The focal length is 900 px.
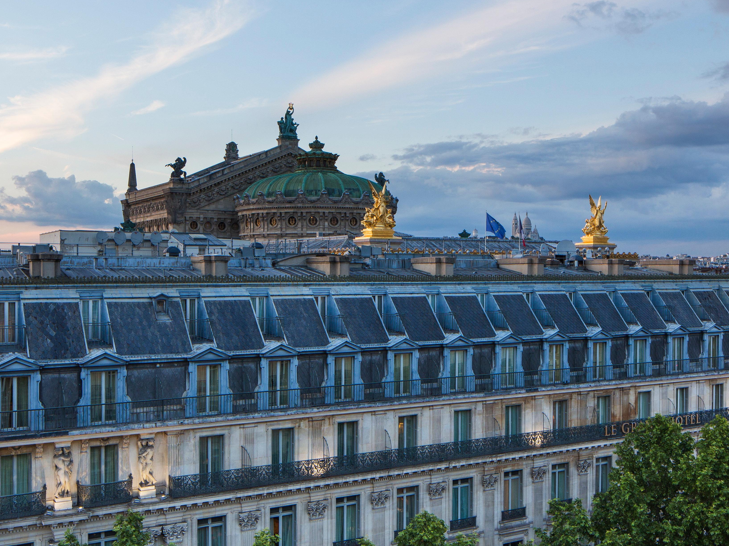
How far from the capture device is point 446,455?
44.5 meters

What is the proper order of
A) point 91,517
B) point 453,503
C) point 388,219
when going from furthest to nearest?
point 388,219 → point 453,503 → point 91,517

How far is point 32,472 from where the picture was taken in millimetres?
35486

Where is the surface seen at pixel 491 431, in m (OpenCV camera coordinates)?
(6.65, 8.30, 46.85)

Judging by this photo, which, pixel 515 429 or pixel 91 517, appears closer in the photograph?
pixel 91 517

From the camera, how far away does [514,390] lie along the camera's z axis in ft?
155

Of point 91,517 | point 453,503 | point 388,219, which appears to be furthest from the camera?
point 388,219

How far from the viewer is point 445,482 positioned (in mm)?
44677

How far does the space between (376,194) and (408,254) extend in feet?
15.7

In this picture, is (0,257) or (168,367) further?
(0,257)

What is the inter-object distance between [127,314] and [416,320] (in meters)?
14.8

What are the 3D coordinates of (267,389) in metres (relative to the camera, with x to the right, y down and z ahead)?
(-4.42, 5.34, 40.61)

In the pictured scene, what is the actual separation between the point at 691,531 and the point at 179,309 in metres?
24.2

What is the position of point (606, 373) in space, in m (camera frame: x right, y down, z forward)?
(13.82, 5.78, 51.37)

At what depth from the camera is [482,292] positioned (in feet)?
162

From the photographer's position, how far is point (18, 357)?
35239 millimetres

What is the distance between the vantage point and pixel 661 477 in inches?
1601

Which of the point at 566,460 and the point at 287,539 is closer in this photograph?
the point at 287,539

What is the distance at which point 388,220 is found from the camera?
62344 millimetres

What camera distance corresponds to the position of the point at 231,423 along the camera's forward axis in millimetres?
39218

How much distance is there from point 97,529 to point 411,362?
16886 mm

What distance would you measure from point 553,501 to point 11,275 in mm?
27123

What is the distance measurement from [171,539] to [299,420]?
25.3ft
